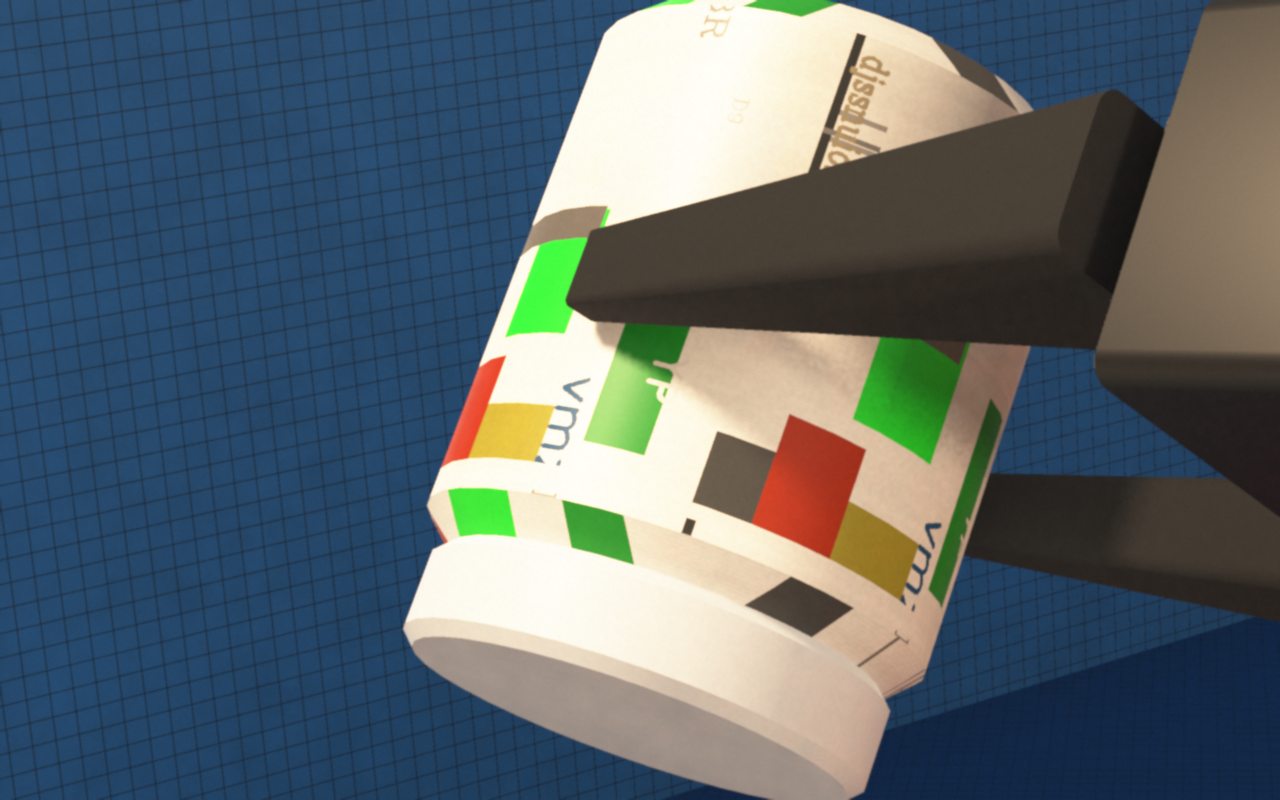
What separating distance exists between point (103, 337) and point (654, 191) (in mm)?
2175

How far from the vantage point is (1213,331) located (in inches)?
11.22

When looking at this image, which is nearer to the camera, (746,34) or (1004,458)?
(746,34)

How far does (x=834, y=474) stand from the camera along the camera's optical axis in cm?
38.9

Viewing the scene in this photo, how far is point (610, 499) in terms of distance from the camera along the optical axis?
0.39 metres

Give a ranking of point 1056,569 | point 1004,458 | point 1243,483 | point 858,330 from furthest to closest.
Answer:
point 1004,458 > point 1056,569 > point 858,330 > point 1243,483

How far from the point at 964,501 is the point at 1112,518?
0.03m

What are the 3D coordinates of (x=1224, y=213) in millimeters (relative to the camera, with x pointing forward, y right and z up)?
(291, 58, 19)

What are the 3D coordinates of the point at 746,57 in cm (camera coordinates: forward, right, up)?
(40.3, 1.5, 4.7)

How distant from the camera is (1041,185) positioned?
306mm

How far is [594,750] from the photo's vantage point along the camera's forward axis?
2.87 metres

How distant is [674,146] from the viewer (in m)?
0.40

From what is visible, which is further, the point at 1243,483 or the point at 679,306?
the point at 679,306

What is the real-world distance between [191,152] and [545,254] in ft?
7.12

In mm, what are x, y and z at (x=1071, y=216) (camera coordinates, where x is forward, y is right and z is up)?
(302, 45, 19)

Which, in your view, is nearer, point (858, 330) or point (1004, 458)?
point (858, 330)

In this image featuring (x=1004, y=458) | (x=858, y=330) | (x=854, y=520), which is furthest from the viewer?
(x=1004, y=458)

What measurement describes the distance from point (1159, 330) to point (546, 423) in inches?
4.81

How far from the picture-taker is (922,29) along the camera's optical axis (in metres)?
2.93

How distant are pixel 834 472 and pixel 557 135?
2.36 m

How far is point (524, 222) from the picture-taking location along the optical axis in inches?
107.40

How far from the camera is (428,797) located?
109.48 inches

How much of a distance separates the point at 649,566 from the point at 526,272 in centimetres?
5.2
